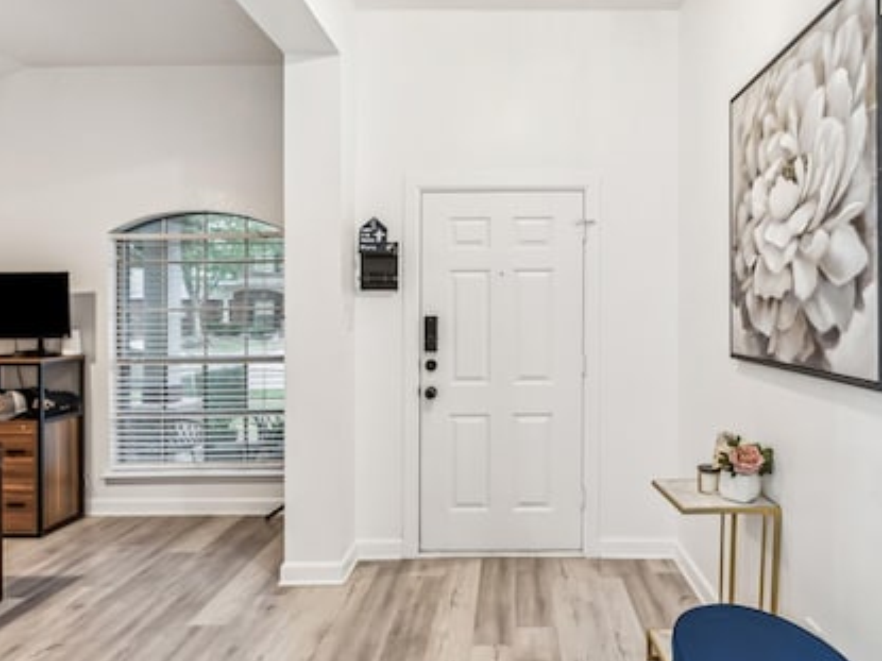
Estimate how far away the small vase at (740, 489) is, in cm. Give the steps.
Opposite edges: (718, 487), (762, 487)
Actual size ≈ 15.4 cm
Apparent size = 762 - 718 = 44 px
Focal length ≈ 640 px
Depth = focal length · actual size / apparent size = 640 · 15.4 / 44 = 224.0 cm
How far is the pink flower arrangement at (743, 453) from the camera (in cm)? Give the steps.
Opposite edges: (714, 449), (773, 462)
Actual size ≈ 21.2 cm
Apparent size = √((773 - 714)² + (462 - 449)²) = 60 px
Depth = focal length · actual size / apparent size = 640 · 21.2 / 60 = 226.1 cm
